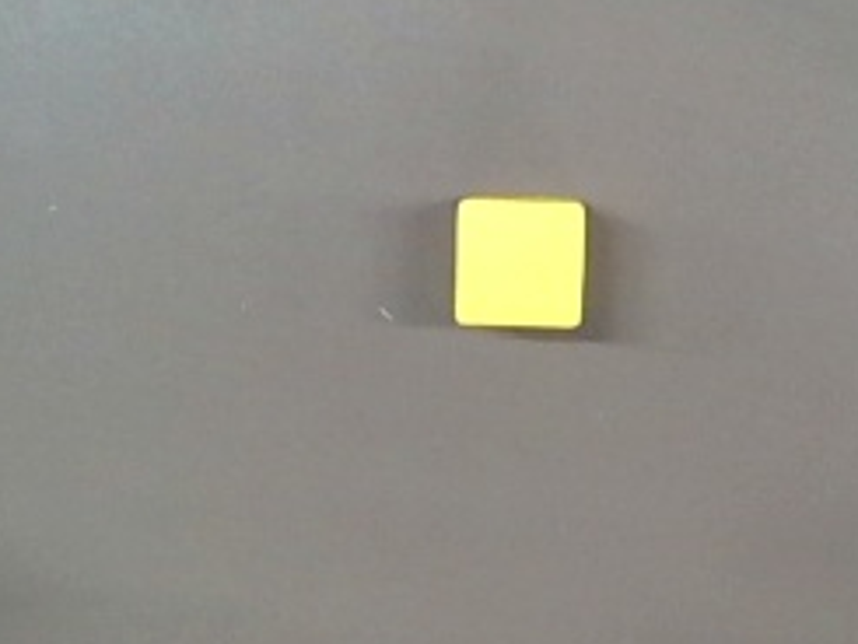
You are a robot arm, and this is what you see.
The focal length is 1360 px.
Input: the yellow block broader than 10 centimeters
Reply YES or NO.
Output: NO
